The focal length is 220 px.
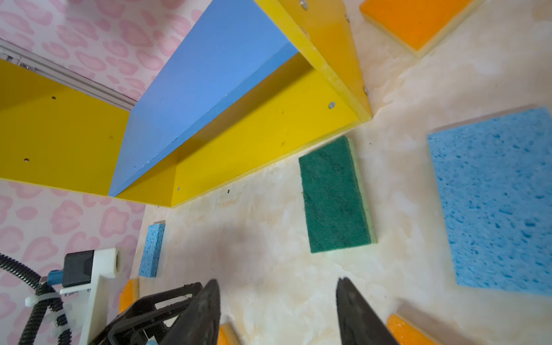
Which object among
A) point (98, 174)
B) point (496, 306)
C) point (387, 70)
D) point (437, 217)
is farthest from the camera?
point (98, 174)

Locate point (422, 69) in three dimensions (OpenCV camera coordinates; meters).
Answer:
(0.159, -0.104, 0.235)

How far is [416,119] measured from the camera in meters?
0.227

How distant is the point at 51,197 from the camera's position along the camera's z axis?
62.1 centimetres

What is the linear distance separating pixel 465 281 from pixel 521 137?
108 mm

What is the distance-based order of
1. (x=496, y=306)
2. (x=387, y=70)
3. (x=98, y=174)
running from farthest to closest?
1. (x=98, y=174)
2. (x=387, y=70)
3. (x=496, y=306)

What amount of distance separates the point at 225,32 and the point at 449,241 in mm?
297

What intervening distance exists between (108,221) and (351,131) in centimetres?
78.3

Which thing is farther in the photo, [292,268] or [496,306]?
[292,268]

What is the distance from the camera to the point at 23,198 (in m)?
0.583

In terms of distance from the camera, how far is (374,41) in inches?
11.05

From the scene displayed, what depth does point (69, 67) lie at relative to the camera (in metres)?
0.653

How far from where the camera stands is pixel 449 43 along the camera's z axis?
0.223 metres

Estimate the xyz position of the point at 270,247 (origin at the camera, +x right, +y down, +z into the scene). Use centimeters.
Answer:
(-0.8, 10.1, 32.0)

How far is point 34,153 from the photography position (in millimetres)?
396

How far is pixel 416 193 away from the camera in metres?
0.213

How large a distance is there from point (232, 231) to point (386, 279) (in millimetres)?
249

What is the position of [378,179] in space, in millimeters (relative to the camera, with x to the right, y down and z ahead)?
(112, 7, 241)

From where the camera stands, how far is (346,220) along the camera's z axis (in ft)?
0.766

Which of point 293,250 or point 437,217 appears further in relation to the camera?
point 293,250

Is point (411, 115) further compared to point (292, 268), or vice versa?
point (292, 268)

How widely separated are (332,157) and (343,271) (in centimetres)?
11.9

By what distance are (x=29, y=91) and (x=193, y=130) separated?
0.403 metres
